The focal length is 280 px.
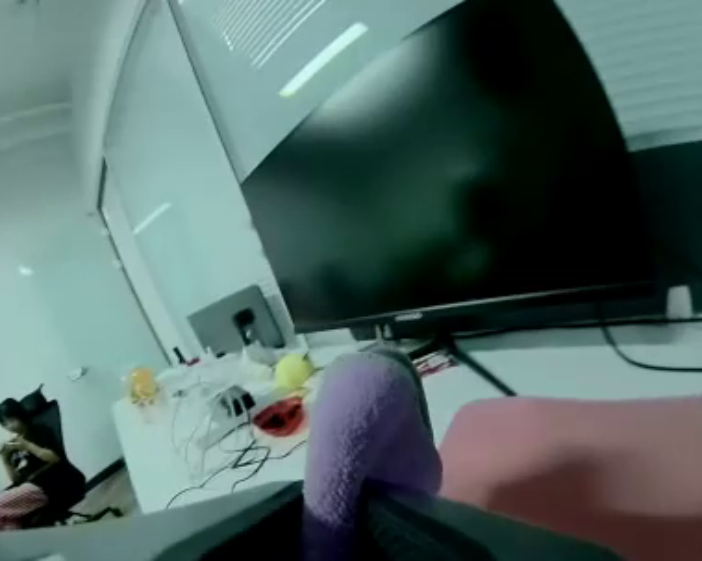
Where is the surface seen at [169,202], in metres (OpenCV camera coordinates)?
(-0.810, -0.388, 1.164)

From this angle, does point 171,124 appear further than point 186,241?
No

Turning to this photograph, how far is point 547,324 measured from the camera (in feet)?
1.44

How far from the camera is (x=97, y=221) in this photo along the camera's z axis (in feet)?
6.77

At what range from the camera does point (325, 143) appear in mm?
447

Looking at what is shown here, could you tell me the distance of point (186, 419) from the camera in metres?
0.59

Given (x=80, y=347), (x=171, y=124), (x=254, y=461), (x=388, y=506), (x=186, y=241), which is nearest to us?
(x=388, y=506)

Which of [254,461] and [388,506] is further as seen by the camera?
[254,461]

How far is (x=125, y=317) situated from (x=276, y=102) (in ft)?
8.23

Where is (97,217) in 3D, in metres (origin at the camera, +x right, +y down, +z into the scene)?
(-2.267, -0.704, 2.067)

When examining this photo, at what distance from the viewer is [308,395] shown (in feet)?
1.67

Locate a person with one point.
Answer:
(25, 454)

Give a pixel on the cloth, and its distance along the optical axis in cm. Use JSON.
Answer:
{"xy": [367, 434], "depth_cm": 8.8}

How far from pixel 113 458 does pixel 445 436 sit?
321.9cm

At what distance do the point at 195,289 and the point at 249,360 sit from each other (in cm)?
72.5

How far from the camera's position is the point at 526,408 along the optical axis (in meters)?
0.28

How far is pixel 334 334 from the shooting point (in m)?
0.78

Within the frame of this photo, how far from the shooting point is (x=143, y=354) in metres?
2.22

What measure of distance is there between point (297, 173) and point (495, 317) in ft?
1.46
